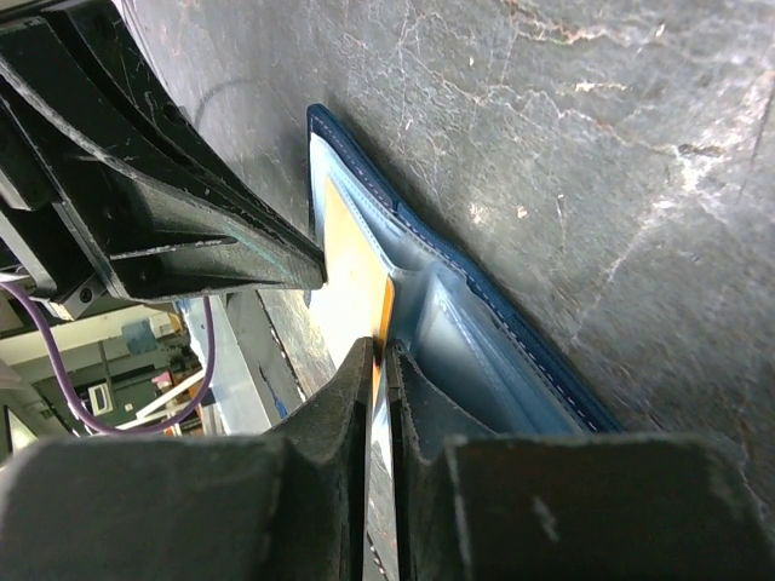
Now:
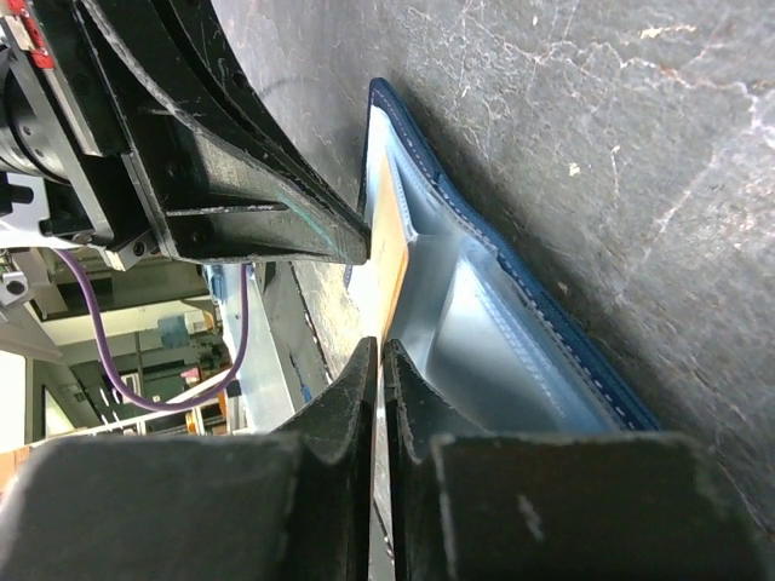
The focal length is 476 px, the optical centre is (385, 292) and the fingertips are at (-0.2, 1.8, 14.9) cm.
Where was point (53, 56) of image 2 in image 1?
out of view
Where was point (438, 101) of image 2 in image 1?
[383, 131]
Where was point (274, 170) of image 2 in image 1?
[217, 205]
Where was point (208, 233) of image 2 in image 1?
[158, 269]
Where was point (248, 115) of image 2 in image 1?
[184, 149]
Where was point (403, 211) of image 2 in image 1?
[369, 235]
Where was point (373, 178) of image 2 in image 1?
[320, 204]
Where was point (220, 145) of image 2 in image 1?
[158, 187]
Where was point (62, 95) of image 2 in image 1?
out of view
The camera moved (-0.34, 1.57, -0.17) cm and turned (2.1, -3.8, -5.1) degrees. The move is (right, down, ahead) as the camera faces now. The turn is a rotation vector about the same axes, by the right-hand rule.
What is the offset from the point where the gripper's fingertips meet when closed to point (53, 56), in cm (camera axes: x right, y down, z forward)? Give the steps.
Match in image 1: out of view, so can't triangulate
Depth by eye ≈ 14.2 cm
Right of the camera = (x - centre x) · depth / focal length = (53 - 385) · 14.2 / 476 = -9.9 cm
Down from the camera = (y - centre y) · depth / focal length = (56 - 292) · 14.2 / 476 = -7.0 cm
From the fingertips = (right, down, depth) - fingertips = (-9.9, -7.0, 14.2) - (-0.2, 1.8, 14.9) = (-9.7, -8.8, -0.7) cm
Is that point where the fingertips would close? no
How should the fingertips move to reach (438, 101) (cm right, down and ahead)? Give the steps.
Match in image 1: (383, 131)
Lens distortion: small
Corrected for the turn = (383, 131) rotated by (-2.1, 3.8, 5.1) degrees = (428, 152)
Parallax in y = 152 - 101 = 51 px
Pixels from centre = 152 - 292 = -140 px
Depth = (focal length · move down - pixels from centre · move ahead) / parallax = (476 · 1.57 - (-140) · (-0.17)) / 51 = (747.32 - 23.8) / 51 = 723.52 / 51 = 14.2 cm
Right of the camera = (x - centre x) · depth / focal length = (438 - 385) · 14.2 / 476 = 1.6 cm
Down from the camera = (y - centre y) · depth / focal length = (101 - 292) · 14.2 / 476 = -5.7 cm
From the fingertips = (right, down, depth) - fingertips = (1.6, -5.7, 14.2) - (-0.2, 1.8, 14.9) = (1.8, -7.5, -0.7) cm
Is that point where the fingertips would close? no
